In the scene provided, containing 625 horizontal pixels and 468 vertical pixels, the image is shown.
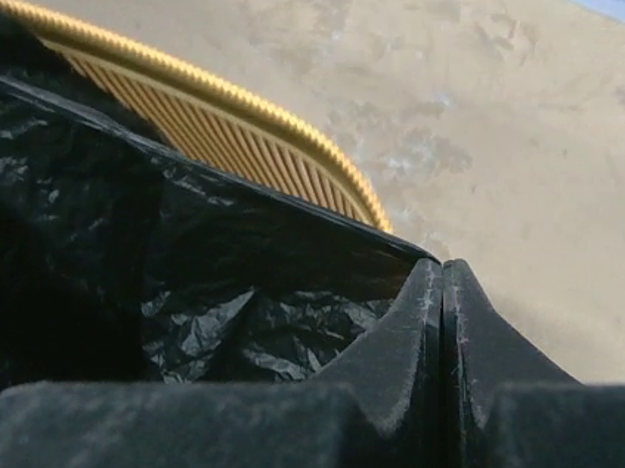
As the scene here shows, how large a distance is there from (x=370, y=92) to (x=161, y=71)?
330 mm

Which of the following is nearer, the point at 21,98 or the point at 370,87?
the point at 21,98

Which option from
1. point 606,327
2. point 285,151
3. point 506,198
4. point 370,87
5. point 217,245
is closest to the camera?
point 217,245

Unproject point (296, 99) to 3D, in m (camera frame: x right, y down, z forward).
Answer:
(-0.012, -0.115, 0.557)

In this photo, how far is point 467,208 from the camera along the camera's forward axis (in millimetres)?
505

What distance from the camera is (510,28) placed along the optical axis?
0.54 meters

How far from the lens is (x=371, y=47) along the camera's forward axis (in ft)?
1.83

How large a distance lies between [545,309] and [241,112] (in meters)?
0.33

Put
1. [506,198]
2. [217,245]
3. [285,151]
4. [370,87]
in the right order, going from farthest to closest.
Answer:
[370,87]
[506,198]
[285,151]
[217,245]

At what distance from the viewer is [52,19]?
24.5cm

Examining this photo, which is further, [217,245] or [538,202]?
[538,202]

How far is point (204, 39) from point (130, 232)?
1.340 ft

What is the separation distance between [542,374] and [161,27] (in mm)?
579

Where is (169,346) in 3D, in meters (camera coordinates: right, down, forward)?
(-0.044, 0.036, 0.220)

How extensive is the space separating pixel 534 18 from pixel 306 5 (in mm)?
205

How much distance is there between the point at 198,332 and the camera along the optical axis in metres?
0.22

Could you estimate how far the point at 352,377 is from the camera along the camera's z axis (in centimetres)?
8.2

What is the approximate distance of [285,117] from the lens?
222 millimetres

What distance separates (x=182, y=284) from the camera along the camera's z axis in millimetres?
218

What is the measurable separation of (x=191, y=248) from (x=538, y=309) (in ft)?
1.12

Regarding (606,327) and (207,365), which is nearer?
(207,365)

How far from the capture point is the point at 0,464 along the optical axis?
36 millimetres

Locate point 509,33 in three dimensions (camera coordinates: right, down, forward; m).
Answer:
(0.173, -0.179, 0.542)
